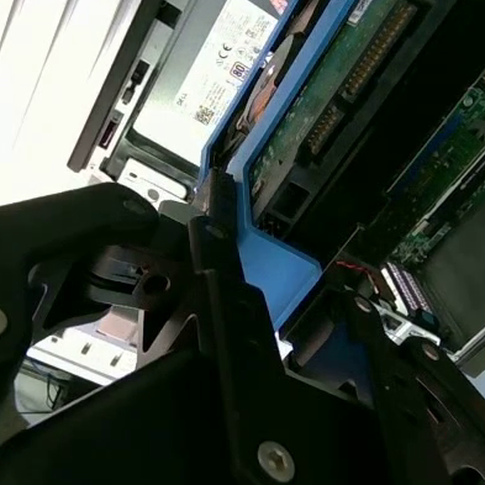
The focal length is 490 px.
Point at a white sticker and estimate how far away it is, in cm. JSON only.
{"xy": [238, 33], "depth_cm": 28.1}
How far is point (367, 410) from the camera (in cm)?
8.9
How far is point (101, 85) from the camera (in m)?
0.283
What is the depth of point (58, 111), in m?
0.461
